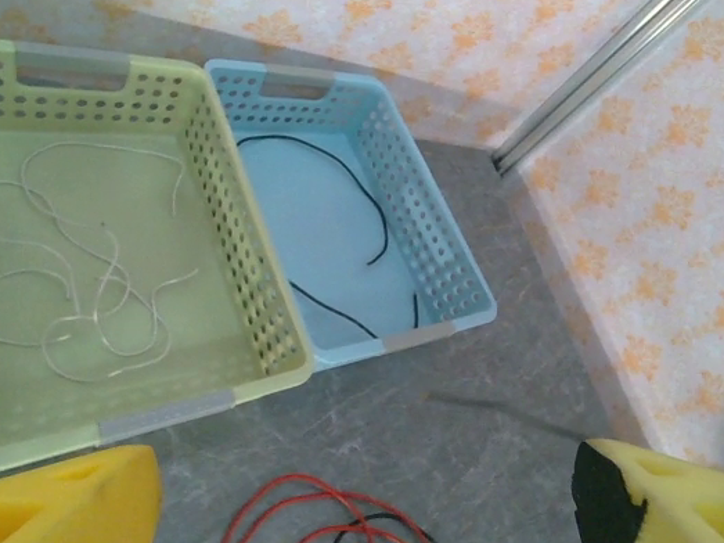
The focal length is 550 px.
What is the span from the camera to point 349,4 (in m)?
0.52

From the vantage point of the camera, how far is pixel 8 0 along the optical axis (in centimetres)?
42.4

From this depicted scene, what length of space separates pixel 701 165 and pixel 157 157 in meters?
0.59

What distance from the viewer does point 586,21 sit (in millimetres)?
636

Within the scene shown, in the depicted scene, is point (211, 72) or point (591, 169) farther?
point (591, 169)

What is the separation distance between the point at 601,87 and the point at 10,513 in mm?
770

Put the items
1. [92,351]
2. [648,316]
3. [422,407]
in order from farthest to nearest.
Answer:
[648,316]
[422,407]
[92,351]

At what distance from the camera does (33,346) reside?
370 millimetres

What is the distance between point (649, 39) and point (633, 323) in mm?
343

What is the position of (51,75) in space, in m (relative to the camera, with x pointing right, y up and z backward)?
(-0.239, 0.151, -0.413)

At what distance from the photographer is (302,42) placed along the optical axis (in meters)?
0.55

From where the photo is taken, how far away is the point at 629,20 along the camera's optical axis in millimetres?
650

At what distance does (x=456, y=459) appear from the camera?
0.51 metres

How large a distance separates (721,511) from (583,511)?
0.03 m

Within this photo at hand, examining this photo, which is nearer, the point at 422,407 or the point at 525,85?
the point at 422,407

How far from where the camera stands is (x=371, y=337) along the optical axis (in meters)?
0.52

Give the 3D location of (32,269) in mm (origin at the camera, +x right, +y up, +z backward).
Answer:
(-240, 2, -393)

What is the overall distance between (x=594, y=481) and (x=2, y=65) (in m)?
0.46

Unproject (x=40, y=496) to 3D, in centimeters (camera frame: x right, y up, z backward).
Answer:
(-4.3, -3.0, -7.2)

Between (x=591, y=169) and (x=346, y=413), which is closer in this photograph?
(x=346, y=413)

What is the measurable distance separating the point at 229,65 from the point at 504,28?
319 mm

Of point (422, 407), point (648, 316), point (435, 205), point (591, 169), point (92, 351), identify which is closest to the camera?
point (92, 351)

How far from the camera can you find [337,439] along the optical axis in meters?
0.46
